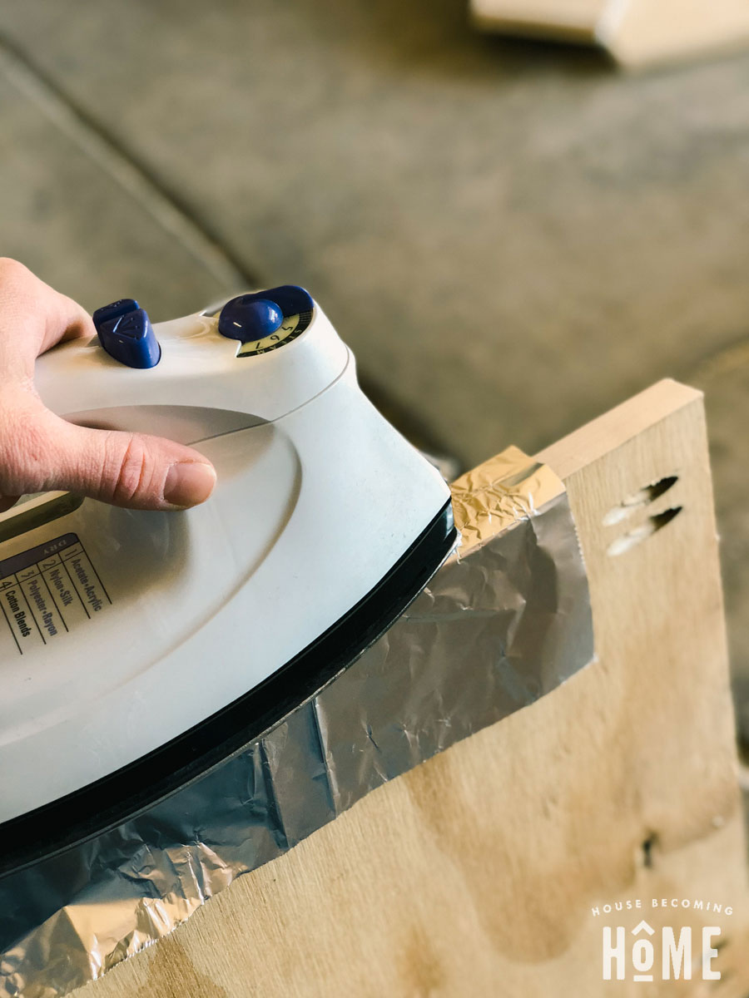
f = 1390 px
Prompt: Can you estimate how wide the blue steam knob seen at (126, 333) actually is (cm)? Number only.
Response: 1.8

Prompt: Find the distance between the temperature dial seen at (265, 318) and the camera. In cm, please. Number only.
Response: 48.5

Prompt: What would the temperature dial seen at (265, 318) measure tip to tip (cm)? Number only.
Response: 3.4

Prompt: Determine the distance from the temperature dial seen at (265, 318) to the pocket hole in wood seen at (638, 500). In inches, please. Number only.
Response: 7.2

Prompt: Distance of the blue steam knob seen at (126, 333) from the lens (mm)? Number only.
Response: 468

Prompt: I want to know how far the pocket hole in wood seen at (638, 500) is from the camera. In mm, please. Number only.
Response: 574

